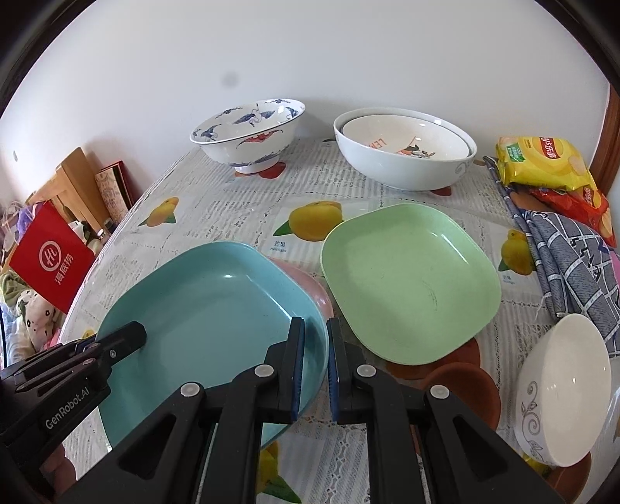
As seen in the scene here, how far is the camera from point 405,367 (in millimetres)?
160

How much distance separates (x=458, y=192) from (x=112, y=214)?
3.141 ft

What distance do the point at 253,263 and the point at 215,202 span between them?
194 mm

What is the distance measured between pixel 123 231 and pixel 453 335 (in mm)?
466

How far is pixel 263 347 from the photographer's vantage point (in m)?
0.132

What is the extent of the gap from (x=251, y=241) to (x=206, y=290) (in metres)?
0.098

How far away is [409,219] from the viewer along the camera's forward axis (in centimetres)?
22.8

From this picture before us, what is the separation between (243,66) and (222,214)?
11.96 inches

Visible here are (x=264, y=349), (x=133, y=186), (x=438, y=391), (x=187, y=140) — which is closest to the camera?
(x=438, y=391)

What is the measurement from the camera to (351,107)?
35.4cm

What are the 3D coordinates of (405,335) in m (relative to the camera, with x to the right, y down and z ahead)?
(0.073, 0.056, 0.176)

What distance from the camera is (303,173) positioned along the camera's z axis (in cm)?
32.7

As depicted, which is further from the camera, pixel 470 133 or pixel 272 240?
pixel 470 133

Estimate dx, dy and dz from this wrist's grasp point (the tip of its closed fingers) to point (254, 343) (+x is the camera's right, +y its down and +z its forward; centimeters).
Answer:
(-3.7, 1.1, 0.5)

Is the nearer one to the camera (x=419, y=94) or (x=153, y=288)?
(x=153, y=288)

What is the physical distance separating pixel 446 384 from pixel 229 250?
17.9cm

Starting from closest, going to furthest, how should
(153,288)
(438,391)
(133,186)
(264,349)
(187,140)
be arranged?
(438,391), (264,349), (153,288), (187,140), (133,186)

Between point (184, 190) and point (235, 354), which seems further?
point (184, 190)

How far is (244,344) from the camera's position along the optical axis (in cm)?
13.6

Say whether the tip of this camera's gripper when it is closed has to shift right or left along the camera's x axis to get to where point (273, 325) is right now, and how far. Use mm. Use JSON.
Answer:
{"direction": "left", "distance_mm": 26}

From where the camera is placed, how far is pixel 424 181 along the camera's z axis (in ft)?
0.779

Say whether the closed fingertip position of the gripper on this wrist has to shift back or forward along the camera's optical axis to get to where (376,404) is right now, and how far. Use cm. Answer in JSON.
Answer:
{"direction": "back", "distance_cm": 7.0}

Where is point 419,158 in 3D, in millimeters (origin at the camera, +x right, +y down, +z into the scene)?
(106, -107, 208)

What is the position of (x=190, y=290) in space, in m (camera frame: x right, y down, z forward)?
(-0.093, 0.020, 0.162)

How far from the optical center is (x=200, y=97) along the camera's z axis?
0.365m

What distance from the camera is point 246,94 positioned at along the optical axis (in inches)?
14.14

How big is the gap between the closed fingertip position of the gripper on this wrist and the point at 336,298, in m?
0.055
